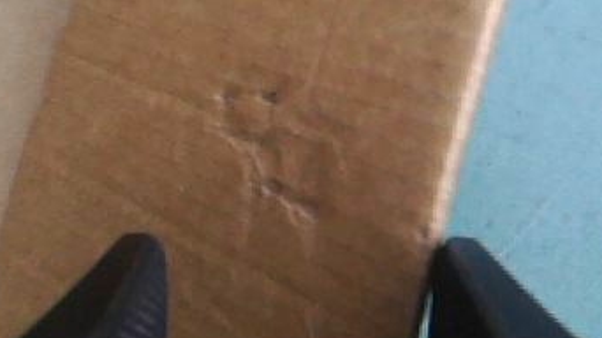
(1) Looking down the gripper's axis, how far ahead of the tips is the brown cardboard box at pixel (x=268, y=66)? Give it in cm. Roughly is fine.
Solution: approx. 3 cm
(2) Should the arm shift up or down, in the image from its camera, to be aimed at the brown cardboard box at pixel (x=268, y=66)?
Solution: up
